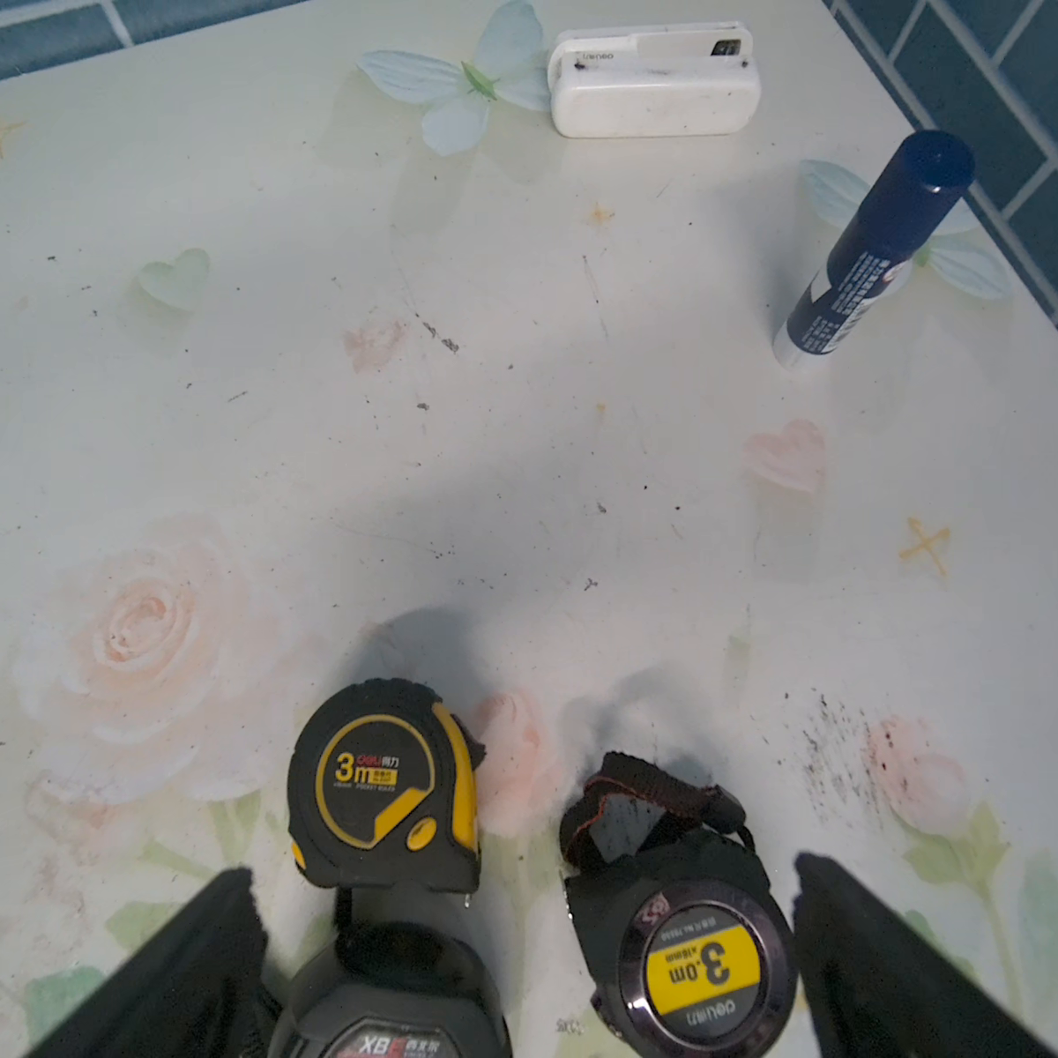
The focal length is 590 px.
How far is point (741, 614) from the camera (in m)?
0.249
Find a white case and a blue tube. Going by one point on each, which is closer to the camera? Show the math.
White case: at (640, 78), depth ≈ 29.8 cm
Blue tube: at (917, 192), depth ≈ 19.9 cm
Compare the depths: 19.9 < 29.8
Closer: blue tube
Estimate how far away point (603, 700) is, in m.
0.237
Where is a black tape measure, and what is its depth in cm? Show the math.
Pixel: (681, 931)
Opposite edges: (576, 930), (769, 882)
Size in the image = √((769 - 576)² + (930 - 882)²) = 199 px
Physical size ≈ 6.0 cm
Depth = focal length · physical size / size in the image = 590 · 6.0 / 199 = 17.8 cm
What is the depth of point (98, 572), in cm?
24.7
